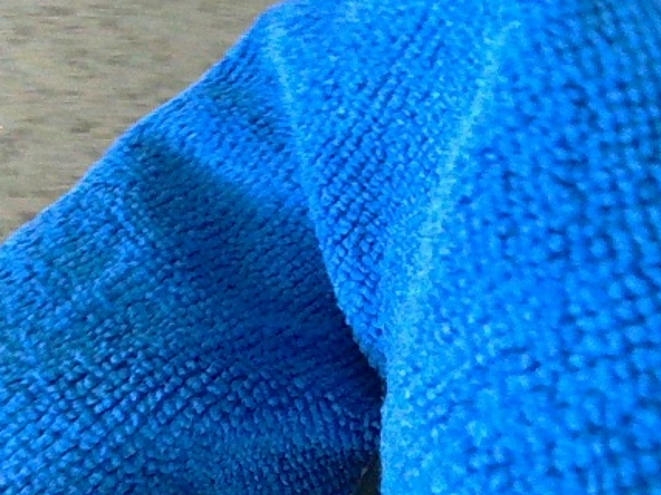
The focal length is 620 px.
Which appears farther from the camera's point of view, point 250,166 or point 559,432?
point 250,166

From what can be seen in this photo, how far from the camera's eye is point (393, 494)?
6.4 cm

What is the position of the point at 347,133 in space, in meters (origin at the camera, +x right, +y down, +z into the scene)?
(0.002, -0.015, 0.080)

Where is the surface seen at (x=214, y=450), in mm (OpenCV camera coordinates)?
(-14, 26, 77)

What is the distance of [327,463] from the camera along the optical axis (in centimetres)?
8.2

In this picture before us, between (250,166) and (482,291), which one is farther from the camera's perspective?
(250,166)

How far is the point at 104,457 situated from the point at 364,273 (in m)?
0.037

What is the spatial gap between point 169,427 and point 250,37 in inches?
2.30

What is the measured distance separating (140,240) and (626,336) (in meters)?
0.061

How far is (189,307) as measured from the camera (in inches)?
3.24

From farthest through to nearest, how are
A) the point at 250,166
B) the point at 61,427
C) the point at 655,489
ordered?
1. the point at 250,166
2. the point at 61,427
3. the point at 655,489

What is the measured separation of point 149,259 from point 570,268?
0.054 m

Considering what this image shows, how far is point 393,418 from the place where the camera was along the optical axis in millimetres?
65

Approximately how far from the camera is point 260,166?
93 millimetres

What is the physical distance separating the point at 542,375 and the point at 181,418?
44mm

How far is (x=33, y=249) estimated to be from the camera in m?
0.086

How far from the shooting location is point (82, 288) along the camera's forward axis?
3.18 inches

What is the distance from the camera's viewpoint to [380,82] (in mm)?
78

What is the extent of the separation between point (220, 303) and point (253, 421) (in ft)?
0.054

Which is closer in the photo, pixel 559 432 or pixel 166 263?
pixel 559 432

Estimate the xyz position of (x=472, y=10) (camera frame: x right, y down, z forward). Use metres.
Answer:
(0.016, -0.026, 0.068)

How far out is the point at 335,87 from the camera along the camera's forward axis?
0.082 meters

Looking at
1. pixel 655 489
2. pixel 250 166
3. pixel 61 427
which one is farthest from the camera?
pixel 250 166
